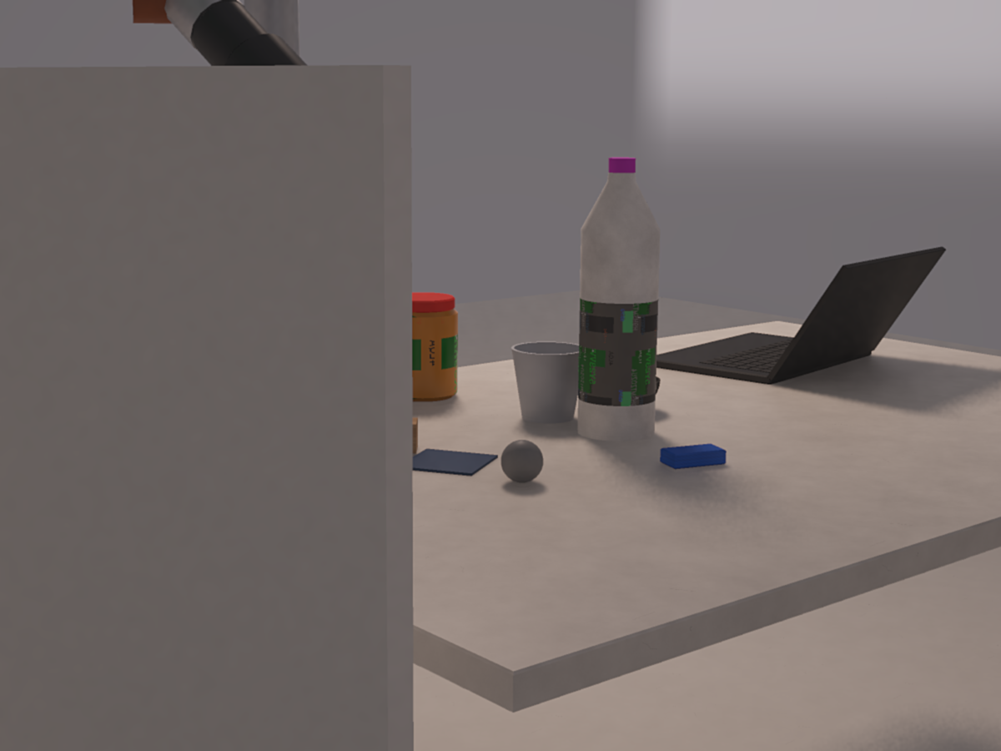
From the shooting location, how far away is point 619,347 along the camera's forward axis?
1652 millimetres

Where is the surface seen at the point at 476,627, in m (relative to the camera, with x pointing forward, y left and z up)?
(1.099, 0.017, -0.184)

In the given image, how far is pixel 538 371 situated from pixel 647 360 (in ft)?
0.46

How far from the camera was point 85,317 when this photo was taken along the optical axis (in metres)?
1.21

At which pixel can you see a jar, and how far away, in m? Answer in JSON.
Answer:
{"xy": [434, 347], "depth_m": 1.854}

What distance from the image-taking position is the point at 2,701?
1458 millimetres

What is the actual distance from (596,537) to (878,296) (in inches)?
35.32

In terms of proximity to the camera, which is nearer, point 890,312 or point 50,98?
point 50,98

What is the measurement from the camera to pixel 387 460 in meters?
0.91

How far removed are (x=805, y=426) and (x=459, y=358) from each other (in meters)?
4.24

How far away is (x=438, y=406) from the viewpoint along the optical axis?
184.3cm

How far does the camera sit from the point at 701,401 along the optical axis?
1.88m

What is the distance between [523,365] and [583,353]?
9.5 cm

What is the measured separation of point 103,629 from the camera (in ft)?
4.11

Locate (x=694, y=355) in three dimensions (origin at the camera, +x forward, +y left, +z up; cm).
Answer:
(214.1, -27.7, 2.9)

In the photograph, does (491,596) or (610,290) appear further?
(610,290)

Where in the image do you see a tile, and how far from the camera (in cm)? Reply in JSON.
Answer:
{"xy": [451, 461], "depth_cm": 156.4}

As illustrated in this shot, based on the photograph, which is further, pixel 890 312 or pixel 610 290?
pixel 890 312

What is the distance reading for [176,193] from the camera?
106.7 centimetres
